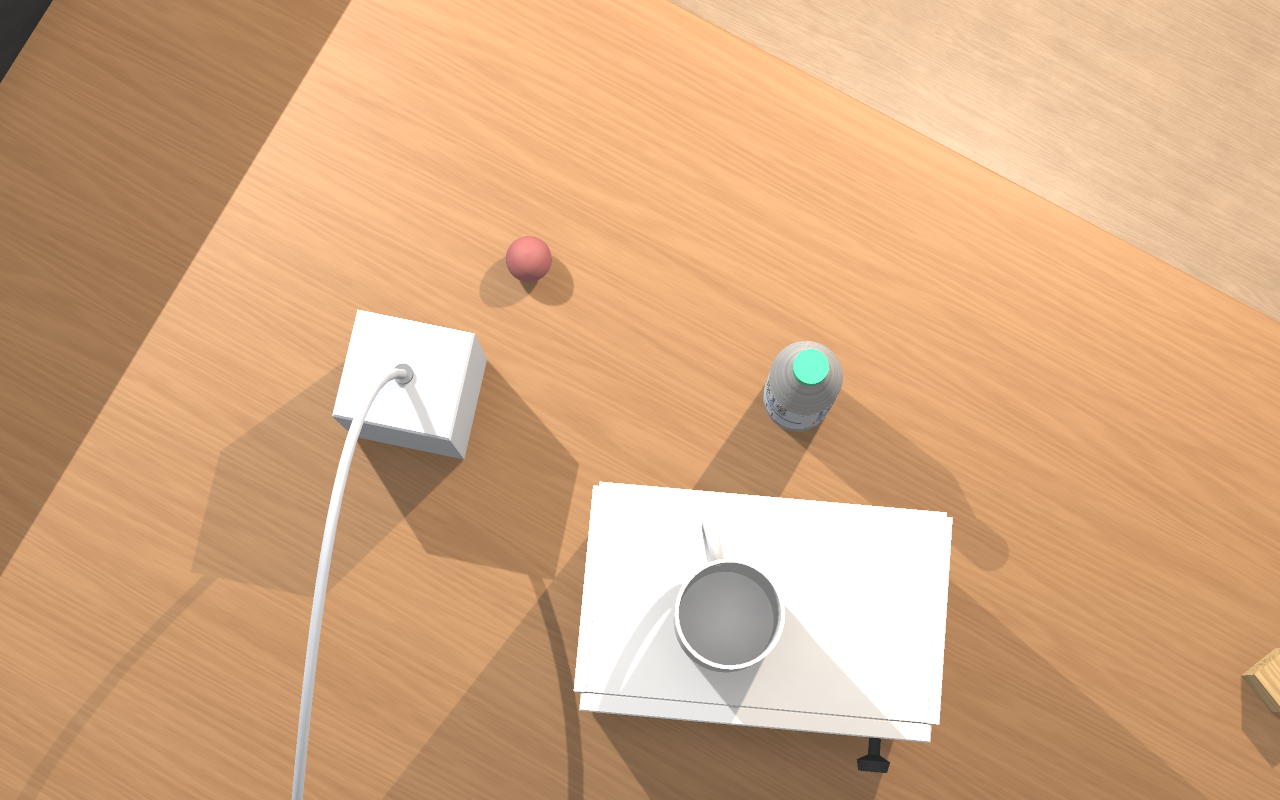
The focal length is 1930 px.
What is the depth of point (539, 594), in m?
1.757
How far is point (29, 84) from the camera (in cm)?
184.0
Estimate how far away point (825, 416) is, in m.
1.764
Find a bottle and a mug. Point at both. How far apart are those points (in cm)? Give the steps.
Bottle: at (802, 385), depth: about 164.2 cm
Mug: at (727, 610), depth: about 150.0 cm
Gap across the image: about 19.0 cm
Depth gap = 164.2 - 150.0 = 14.2 cm
Total distance = sqrt(gap across the image^2 + depth gap^2) = sqrt(19.0^2 + 14.2^2) = 23.7 cm
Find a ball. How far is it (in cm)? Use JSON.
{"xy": [528, 259], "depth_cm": 176.5}
